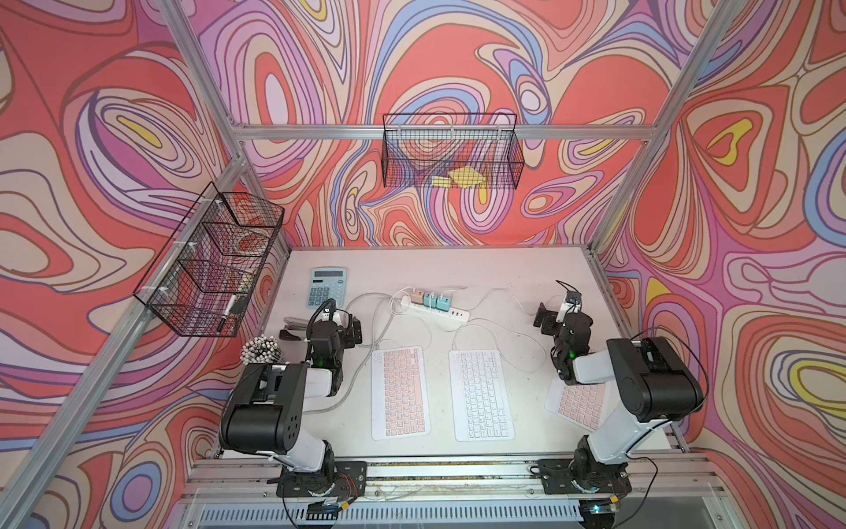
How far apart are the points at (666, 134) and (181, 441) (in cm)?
146.3
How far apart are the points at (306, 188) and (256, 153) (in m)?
0.170
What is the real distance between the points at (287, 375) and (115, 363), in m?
0.331
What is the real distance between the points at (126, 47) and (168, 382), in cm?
66.8
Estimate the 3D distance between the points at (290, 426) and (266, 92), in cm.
83.2
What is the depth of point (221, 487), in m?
0.744
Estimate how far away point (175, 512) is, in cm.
71.3
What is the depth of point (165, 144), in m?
0.699
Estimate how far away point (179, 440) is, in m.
0.735
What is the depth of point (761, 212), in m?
0.641
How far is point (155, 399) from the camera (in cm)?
67.1
